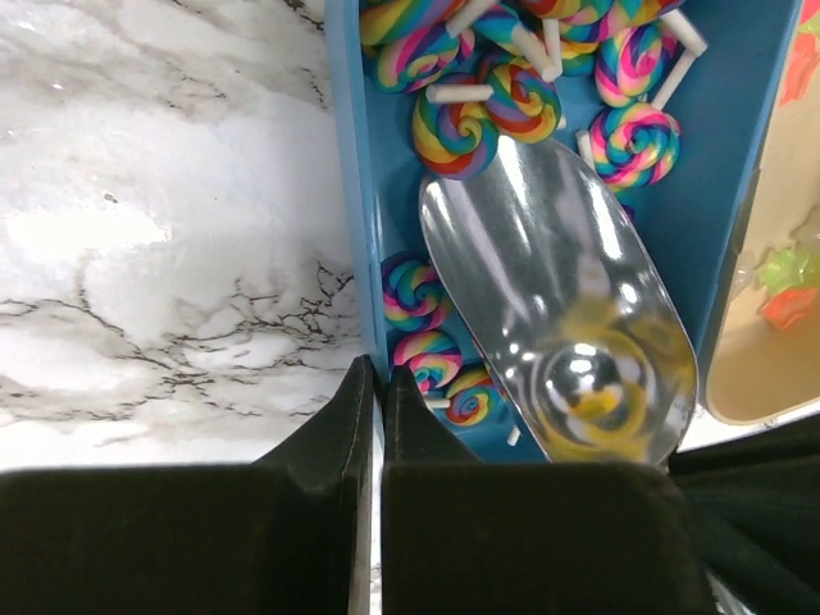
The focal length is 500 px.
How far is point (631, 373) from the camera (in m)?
0.15
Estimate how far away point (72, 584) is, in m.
0.03
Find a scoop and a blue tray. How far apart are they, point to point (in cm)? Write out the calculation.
Scoop: at (547, 274), depth ~ 14.0 cm
Blue tray: at (721, 103), depth ~ 13.0 cm
Offset in the image plane ~ 6.2 cm
Depth offset = 14.0 - 13.0 = 1.0 cm
Distance = sqrt(offset in the image plane**2 + depth offset**2) = sqrt(6.2**2 + 1.0**2) = 6.3 cm
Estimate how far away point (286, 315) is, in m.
0.16
